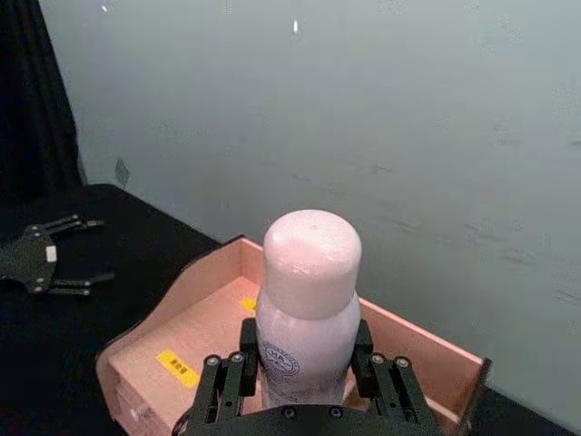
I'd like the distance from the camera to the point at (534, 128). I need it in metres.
Around 0.309 metres
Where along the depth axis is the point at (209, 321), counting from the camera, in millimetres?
Around 374 millimetres
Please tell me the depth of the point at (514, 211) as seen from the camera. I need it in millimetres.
Around 342 millimetres
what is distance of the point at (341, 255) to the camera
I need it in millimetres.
Around 110 millimetres
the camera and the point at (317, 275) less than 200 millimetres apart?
Yes
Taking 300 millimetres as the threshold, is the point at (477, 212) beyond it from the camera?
Yes
